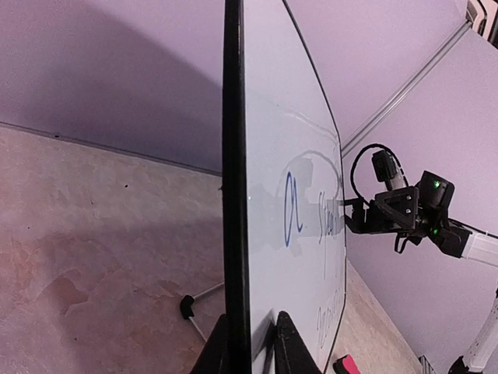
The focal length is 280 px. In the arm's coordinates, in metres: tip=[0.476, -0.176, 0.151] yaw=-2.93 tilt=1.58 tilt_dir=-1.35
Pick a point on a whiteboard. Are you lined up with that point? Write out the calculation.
Whiteboard: at (291, 264)
Where the gripper would land if lowered straight down: (253, 323)
Error right in the picture ≈ 0.009 m
Error up in the picture ≈ 0.026 m
Picture right, in the arm's axes = (cos(yaw), sin(yaw)) = (cos(-2.93), sin(-2.93)) = (-0.978, -0.210)
Picture up, in the arm's axes = (-sin(yaw), cos(yaw)) = (0.210, -0.978)
Move = error right · picture right + error up · picture up = 0.009 · (-0.978, -0.210) + 0.026 · (0.210, -0.978) = (-0.003, -0.027) m
Target = tip + move = (0.476, -0.176) + (-0.003, -0.027) = (0.473, -0.203) m
Length of the move = √((-0.003)² + (-0.027)²) = 0.027 m
Lined up (within 0.02 m)? 0.027 ≥ 0.02, so no
